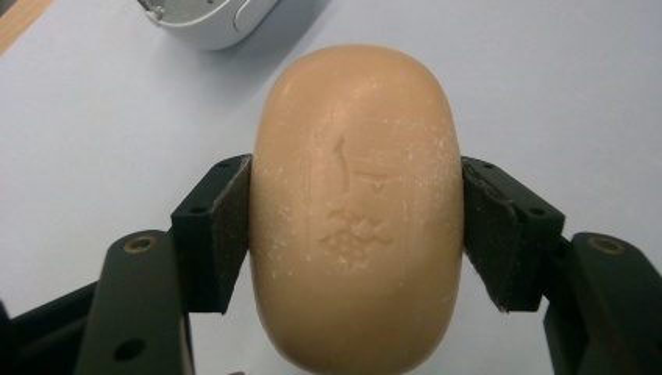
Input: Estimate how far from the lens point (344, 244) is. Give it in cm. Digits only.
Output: 8.1
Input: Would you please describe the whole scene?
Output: Two dark gripper fingers are on either side of a rounded, peach-coloured bar of soap with characters engraved on it. Beneath is a plain, pale surface, with a brownish edge in the top left corner. Part of a silvery-grey object is visible near the top.
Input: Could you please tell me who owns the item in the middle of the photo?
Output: Sorry, the photo can't show that.
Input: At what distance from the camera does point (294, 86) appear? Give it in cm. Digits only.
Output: 9.4
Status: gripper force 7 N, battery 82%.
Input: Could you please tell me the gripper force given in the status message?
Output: The gripper force is 7 N.
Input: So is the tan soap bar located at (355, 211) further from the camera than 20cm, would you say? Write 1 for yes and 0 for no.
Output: 0
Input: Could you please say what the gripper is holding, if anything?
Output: A peach-coloured bar of soap.
